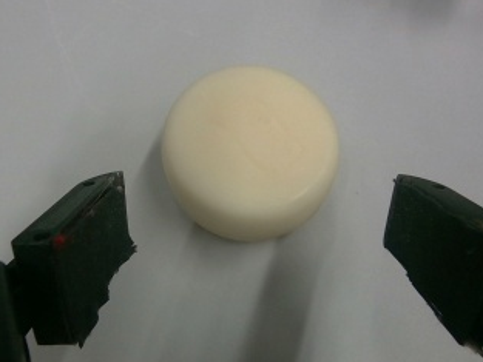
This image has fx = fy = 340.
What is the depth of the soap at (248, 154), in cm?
12.0
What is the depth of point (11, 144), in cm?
15.2
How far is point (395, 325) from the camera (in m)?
0.13
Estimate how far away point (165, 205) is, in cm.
14.5
